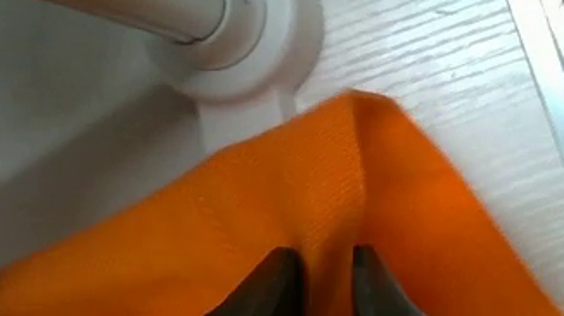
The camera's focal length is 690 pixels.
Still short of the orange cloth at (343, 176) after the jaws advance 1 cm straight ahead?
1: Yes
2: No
1: Yes

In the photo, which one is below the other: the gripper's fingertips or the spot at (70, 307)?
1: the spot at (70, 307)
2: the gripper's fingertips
1: the spot at (70, 307)

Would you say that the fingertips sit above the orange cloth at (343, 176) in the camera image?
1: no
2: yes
1: no

